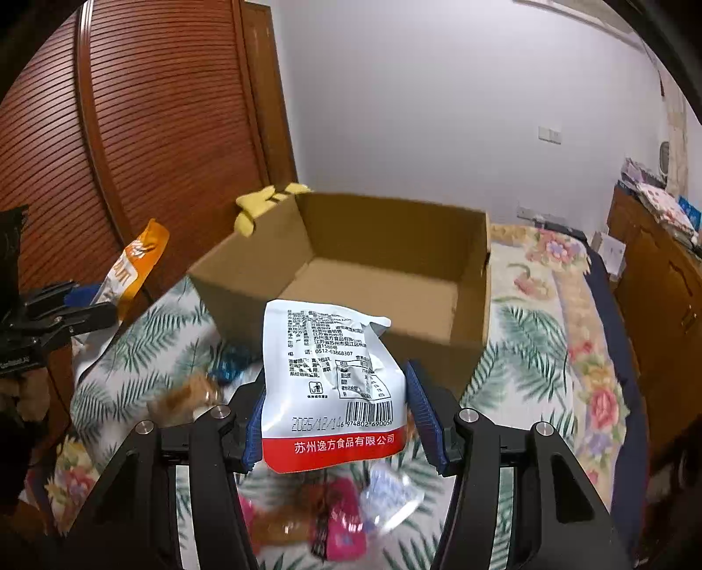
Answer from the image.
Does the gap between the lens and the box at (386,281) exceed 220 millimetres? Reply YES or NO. YES
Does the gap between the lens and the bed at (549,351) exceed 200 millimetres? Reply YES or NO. YES
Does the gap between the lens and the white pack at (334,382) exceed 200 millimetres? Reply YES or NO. NO
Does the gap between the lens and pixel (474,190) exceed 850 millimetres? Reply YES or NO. YES
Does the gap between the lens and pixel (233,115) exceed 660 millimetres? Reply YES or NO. YES
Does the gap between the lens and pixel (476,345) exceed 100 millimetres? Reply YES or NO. YES
